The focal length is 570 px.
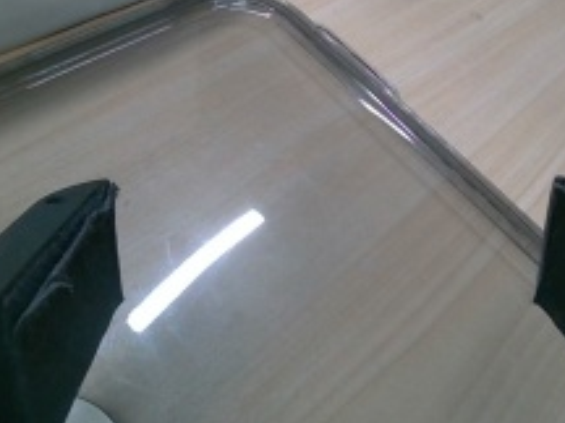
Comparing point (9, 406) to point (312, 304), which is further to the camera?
point (312, 304)

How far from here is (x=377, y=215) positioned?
0.572 ft

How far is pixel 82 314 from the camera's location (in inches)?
3.25

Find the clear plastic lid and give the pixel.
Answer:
(336, 215)

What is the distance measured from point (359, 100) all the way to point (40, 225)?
0.14 metres

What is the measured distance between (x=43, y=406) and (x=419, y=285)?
0.12 meters

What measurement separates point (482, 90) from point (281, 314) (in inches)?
5.00

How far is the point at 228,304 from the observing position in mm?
148

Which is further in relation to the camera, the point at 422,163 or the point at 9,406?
the point at 422,163

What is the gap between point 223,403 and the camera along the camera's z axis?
0.14 metres

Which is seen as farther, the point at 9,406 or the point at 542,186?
the point at 542,186

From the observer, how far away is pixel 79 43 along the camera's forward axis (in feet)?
0.57

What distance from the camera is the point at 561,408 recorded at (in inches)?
6.22

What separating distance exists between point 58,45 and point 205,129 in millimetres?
53

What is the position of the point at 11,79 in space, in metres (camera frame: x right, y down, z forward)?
(-0.080, -0.039, 0.163)

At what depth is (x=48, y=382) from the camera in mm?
73

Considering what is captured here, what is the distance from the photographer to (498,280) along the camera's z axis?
174mm

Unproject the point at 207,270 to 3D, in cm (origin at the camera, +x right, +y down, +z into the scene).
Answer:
(-2.0, 1.5, 15.1)
